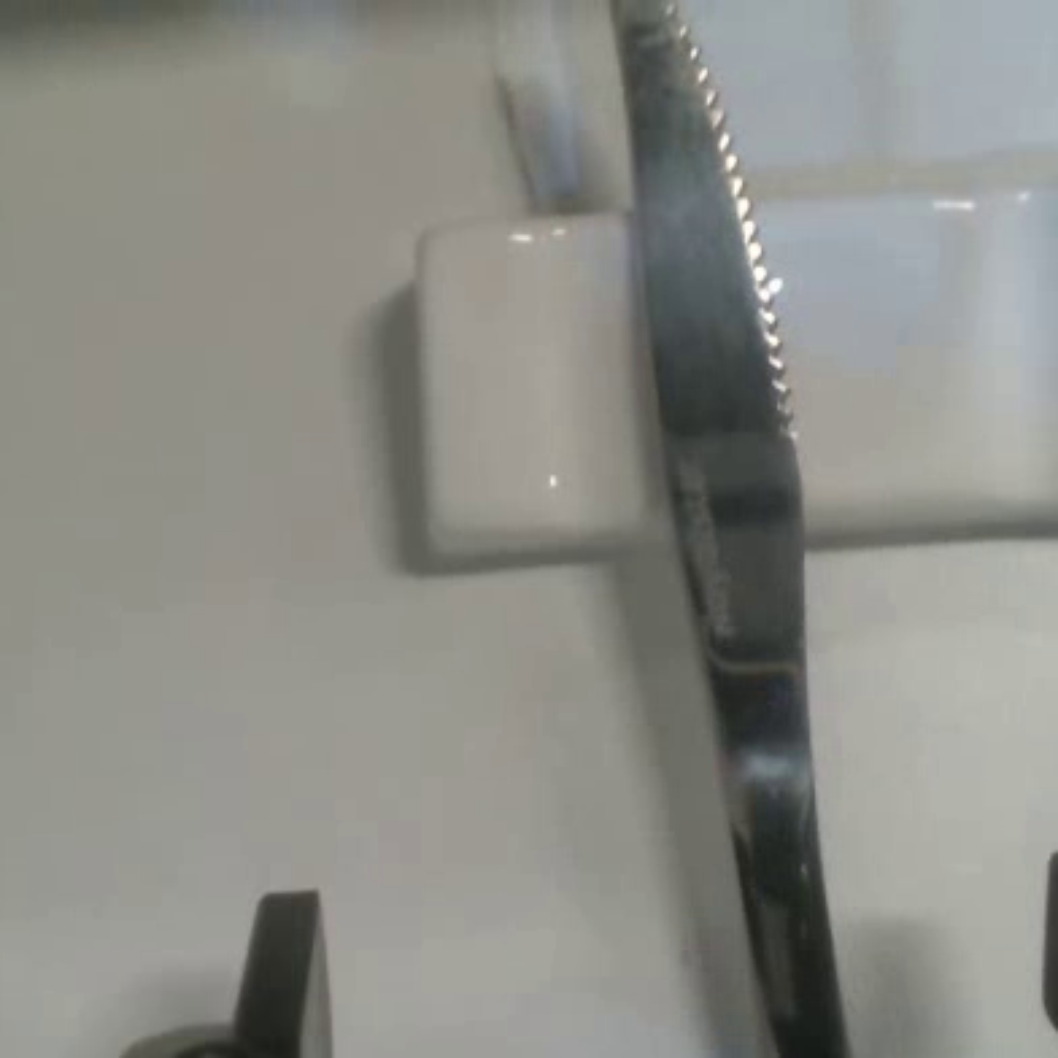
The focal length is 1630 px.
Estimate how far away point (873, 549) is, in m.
0.231
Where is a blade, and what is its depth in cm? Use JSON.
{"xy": [711, 290], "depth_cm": 21.9}
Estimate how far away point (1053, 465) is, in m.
0.217
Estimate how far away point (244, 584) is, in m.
0.242
